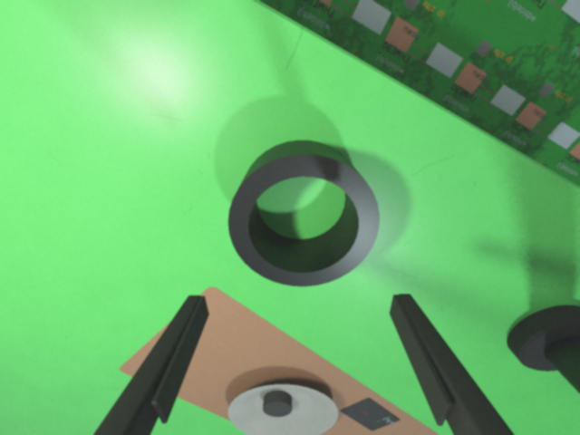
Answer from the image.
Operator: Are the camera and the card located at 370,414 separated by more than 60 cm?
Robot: No.
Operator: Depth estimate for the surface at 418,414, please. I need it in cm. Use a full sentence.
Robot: The surface at 418,414 lies at roughly 37.4 cm from the camera.
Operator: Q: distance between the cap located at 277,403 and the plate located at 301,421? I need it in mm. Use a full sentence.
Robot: The Euclidean distance from the cap located at 277,403 to the plate located at 301,421 measures 81 mm.
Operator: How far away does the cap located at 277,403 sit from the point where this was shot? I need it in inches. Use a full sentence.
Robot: The cap located at 277,403 has a depth from the camera of 12.8 in.
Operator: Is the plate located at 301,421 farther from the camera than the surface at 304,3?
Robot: No.
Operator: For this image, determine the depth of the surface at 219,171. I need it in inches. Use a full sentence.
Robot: The distance from the camera to the surface at 219,171 is 7.8 in.
